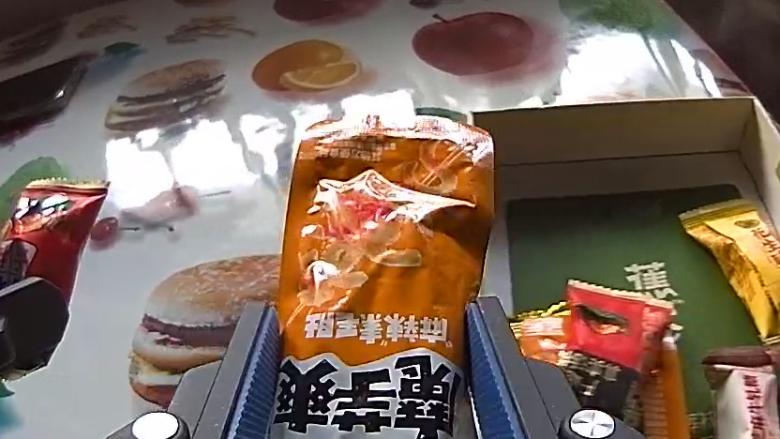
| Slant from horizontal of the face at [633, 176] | 6° |
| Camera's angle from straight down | 43° |
